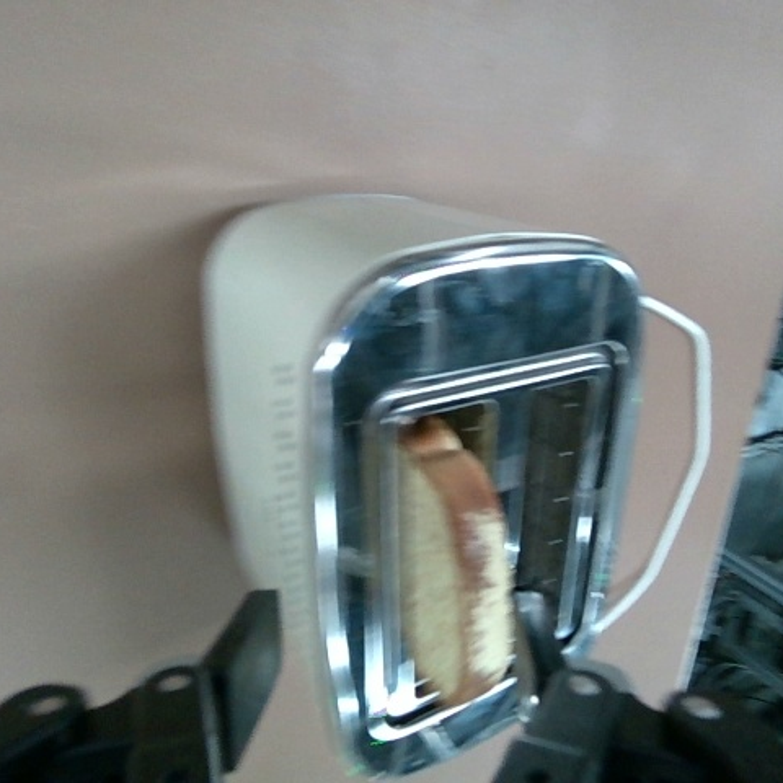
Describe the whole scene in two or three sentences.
A pale two-slot toaster with a reflective metal top stands on a plain pinkish-beige surface, with a slice of bread in one slot and the other slot empty. A white cord loops out beside it, and dark gripper fingers reach in from the bottom corners. Past the edge of the surface on the right is a dark, cluttered area.

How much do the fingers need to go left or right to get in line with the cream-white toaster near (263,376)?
Left by 6.1 cm

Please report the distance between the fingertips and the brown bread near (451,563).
About 5.3 cm

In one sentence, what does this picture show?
A slice of bread sits in one slot of a cream toaster with a shiny metal top, with black gripper fingers at the bottom of the view.

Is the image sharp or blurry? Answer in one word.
Blurry

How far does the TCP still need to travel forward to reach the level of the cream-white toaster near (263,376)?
About 9.8 cm

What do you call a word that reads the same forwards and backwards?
A palindrome

